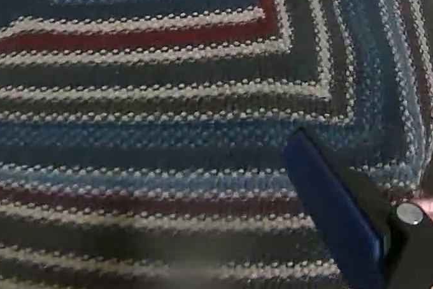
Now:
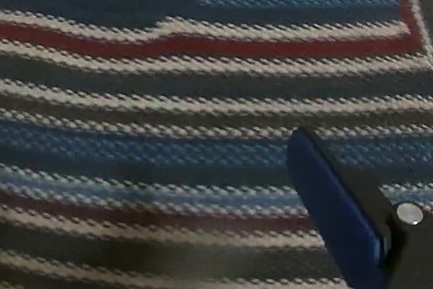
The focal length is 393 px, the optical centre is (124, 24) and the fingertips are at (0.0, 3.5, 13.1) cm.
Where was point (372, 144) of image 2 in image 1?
[213, 128]
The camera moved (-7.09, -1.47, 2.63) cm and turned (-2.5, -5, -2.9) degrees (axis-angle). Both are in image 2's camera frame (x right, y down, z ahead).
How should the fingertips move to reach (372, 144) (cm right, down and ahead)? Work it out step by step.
In image 1: (213, 128)
Lens distortion: too large to triangulate
Estimated depth ≈ 17.2 cm
Right of the camera ≈ 13.2 cm
Down from the camera ≈ 6.4 cm
Offset = (right, down, depth) − fingertips = (13.2, 6.4, 17.2) − (0.0, 3.5, 13.1) = (13.2, 2.9, 4.1) cm
Between the fingers? no
